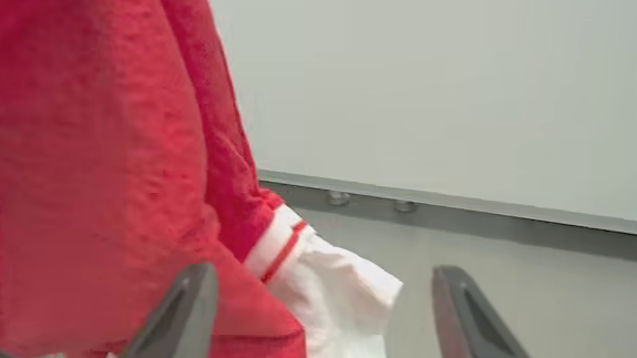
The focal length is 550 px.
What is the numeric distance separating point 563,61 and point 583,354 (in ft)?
1.07

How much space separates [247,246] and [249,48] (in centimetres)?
56.1

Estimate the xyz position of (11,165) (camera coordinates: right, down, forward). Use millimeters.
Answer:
(-80, -3, 139)

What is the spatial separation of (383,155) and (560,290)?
0.940 feet

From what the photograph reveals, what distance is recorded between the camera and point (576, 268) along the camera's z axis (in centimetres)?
72.2

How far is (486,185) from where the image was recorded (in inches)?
28.30

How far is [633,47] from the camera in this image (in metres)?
0.57

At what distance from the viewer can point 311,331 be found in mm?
232

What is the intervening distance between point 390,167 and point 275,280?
1.806 ft

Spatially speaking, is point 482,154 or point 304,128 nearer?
point 482,154

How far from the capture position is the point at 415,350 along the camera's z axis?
2.078 ft

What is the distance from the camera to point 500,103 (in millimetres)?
655

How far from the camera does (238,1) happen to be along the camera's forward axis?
2.309 ft

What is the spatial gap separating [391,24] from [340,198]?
318mm

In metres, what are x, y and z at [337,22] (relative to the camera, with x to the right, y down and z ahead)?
(0.023, -0.186, 0.675)

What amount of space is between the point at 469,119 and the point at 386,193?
167mm

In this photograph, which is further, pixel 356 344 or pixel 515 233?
pixel 515 233

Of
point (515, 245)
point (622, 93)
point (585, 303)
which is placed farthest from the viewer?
point (515, 245)

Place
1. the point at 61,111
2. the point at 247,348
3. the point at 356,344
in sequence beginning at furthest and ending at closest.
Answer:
the point at 356,344 > the point at 247,348 > the point at 61,111

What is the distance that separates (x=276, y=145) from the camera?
31.87 inches

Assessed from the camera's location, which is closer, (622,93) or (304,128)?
(622,93)

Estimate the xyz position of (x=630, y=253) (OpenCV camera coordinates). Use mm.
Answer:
(424, 101, 738)

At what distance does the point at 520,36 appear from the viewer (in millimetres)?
607
